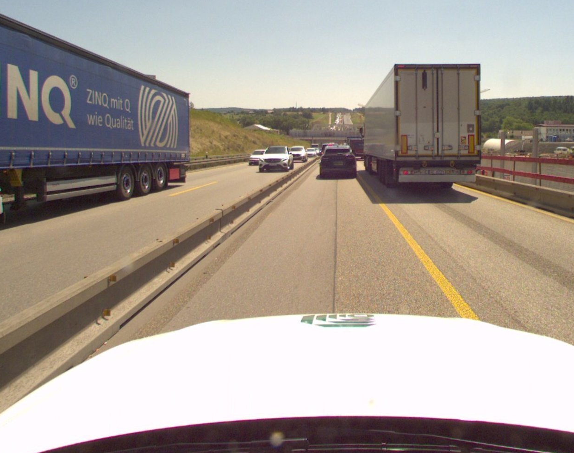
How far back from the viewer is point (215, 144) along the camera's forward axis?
194 ft

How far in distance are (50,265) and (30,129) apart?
4431 mm

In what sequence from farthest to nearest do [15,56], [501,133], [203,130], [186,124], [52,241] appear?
1. [203,130]
2. [501,133]
3. [186,124]
4. [15,56]
5. [52,241]

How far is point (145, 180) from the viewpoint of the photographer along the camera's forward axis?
15245mm

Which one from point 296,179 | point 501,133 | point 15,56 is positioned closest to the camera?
point 15,56

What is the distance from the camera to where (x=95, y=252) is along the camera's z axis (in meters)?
7.05

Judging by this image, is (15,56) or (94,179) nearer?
(15,56)

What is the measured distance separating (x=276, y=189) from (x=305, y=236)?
6644mm

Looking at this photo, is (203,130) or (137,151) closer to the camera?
(137,151)

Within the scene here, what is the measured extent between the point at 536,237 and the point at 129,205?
1021 cm

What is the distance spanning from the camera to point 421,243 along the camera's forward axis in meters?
6.95

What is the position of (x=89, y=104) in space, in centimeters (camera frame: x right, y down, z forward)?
(-490, -307, 1147)

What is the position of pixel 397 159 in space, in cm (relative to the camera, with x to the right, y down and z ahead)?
(330, -191, 1276)

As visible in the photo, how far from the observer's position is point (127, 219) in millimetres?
10236

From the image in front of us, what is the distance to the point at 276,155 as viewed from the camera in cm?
2908

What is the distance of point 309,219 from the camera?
9.50 m

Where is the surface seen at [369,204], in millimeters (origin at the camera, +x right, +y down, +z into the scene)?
(2198, -573, 11631)

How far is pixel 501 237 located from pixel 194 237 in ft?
15.8

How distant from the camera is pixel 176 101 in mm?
17526

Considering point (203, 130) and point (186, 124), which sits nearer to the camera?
point (186, 124)

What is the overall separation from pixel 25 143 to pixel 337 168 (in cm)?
1359

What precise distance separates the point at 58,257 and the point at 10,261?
566 mm

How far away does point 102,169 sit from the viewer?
13.6m
